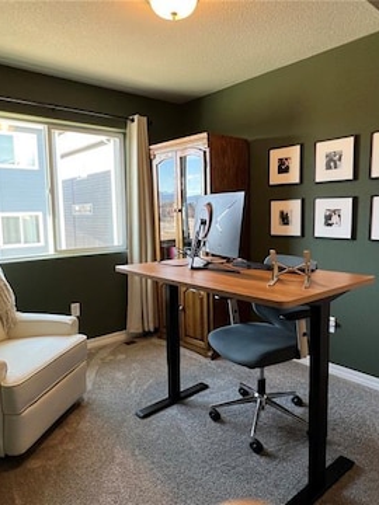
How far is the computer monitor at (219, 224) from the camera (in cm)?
202.5
